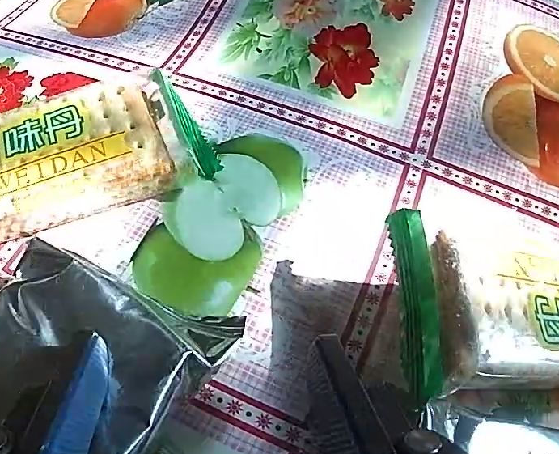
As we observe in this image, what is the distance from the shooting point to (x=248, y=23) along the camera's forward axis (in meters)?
0.24

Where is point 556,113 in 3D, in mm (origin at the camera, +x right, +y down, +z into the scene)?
(132, -51, 204)

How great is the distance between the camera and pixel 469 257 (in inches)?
5.40

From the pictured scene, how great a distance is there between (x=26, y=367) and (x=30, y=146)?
0.306 feet

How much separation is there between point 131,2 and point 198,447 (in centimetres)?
23.6

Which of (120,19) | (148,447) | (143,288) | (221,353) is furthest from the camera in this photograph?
(120,19)

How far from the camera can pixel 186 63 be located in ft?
0.76

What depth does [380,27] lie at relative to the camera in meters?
0.23

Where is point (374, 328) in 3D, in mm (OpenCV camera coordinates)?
(32, 33, 160)

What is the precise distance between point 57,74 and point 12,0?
0.11 m

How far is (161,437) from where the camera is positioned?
10.9 centimetres

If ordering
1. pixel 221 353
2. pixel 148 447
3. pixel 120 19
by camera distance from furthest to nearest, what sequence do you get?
pixel 120 19 → pixel 221 353 → pixel 148 447

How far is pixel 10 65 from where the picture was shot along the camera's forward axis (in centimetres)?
22.5

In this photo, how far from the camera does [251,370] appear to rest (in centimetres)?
14.7

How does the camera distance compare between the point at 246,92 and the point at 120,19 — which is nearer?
the point at 246,92

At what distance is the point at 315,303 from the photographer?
6.41 inches

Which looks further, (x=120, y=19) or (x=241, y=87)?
(x=120, y=19)

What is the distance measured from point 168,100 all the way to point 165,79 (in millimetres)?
11

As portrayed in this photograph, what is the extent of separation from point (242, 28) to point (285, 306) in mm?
149

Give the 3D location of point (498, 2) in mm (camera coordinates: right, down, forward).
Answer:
(122, -118, 232)

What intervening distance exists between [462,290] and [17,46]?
250 mm

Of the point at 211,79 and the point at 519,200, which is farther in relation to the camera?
the point at 211,79

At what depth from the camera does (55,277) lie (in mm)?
119
